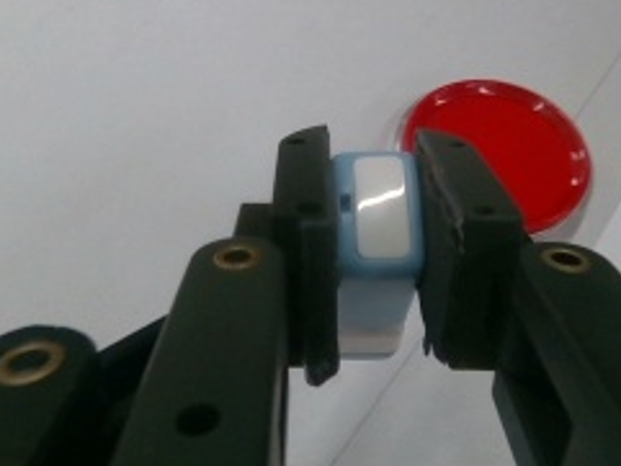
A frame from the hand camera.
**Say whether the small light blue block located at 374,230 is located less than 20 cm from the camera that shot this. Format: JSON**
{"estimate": true}

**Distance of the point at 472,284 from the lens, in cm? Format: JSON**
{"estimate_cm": 8.6}

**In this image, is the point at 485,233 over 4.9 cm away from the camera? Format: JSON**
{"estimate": true}

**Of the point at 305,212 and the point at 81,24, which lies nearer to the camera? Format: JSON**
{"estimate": "point at 305,212"}

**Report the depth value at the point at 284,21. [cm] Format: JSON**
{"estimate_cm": 27.6}

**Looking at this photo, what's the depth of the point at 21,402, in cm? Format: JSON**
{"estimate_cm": 5.7}

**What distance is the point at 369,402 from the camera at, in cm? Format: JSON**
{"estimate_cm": 18.4}

